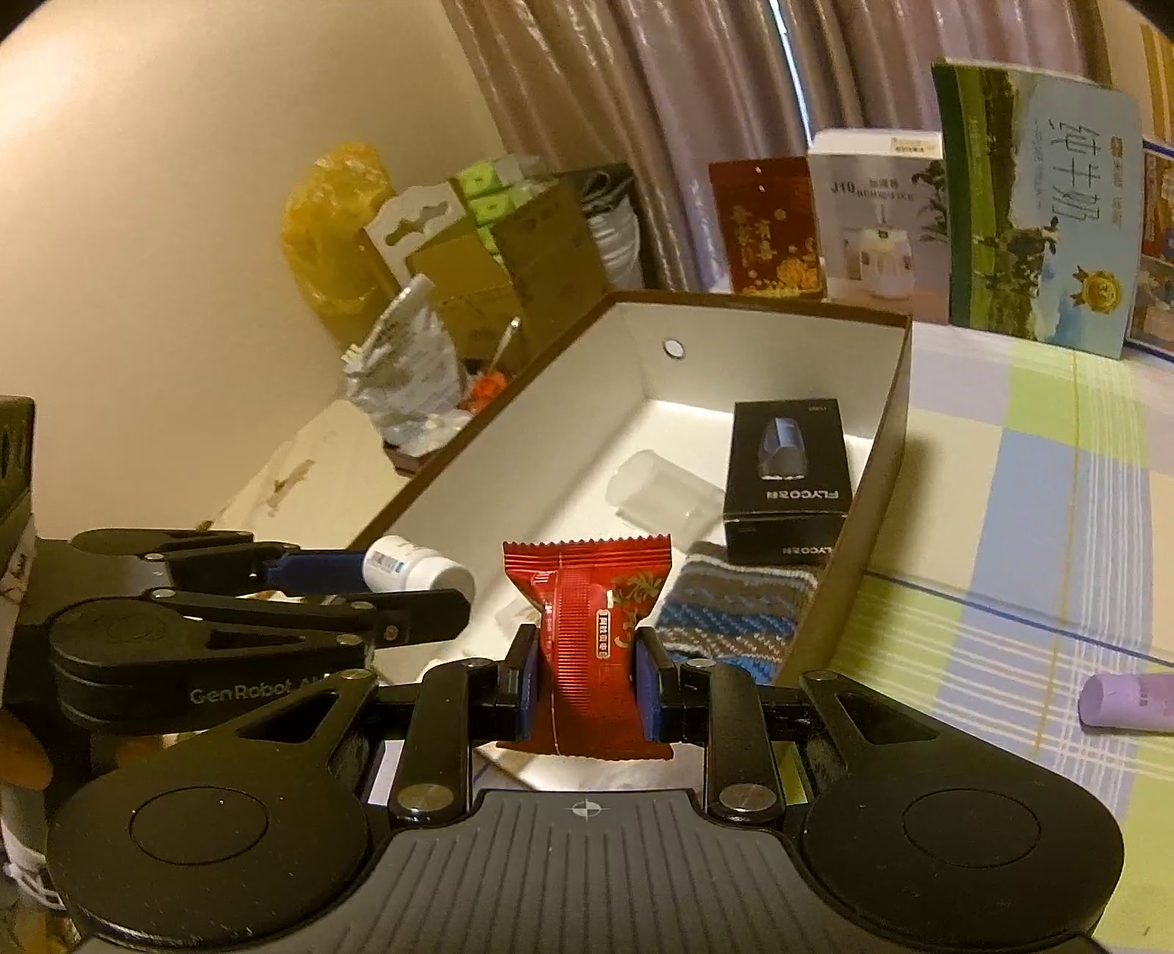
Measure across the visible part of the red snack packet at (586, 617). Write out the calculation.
True span ~ 5.5 cm
Endpoints: (586, 541), (588, 757)
Span in the image = sqrt((588 - 586)**2 + (757 - 541)**2) = 216 px
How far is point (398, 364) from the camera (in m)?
1.037
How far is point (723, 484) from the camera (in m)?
0.397
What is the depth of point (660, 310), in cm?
41.2
